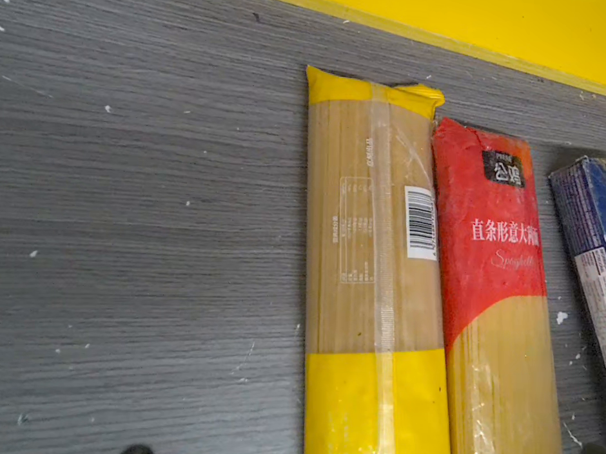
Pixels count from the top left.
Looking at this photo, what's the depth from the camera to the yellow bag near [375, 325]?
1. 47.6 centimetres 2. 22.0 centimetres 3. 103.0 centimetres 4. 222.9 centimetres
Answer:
2. 22.0 centimetres
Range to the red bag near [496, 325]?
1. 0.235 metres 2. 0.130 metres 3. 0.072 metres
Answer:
1. 0.235 metres
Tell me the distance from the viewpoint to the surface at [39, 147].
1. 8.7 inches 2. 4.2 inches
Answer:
1. 8.7 inches
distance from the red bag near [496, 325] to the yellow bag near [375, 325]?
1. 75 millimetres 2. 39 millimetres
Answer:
1. 75 millimetres
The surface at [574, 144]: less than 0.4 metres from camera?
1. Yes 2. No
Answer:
1. Yes
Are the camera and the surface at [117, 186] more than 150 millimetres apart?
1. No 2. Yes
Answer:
2. Yes
